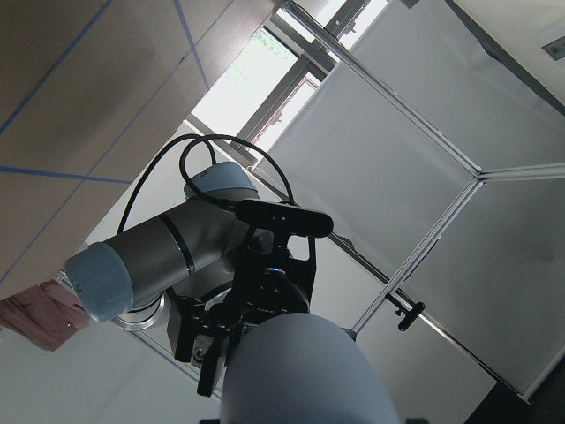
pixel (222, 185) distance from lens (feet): 1.5
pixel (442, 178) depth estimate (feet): 8.8
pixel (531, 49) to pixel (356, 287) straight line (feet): 6.1
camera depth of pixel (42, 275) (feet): 3.8
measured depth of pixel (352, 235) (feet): 8.7
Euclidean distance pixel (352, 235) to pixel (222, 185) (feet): 7.4
